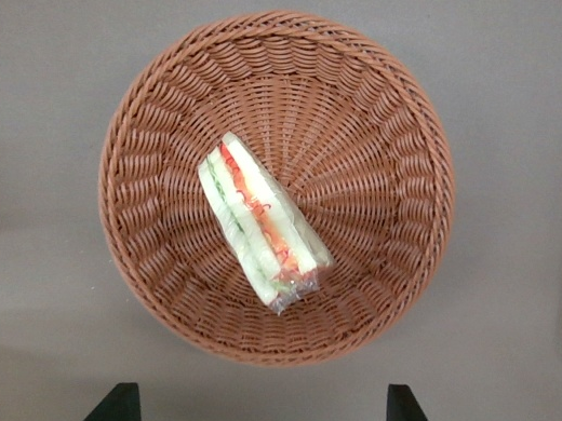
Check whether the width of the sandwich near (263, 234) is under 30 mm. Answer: no
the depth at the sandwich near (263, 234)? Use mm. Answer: approx. 299 mm
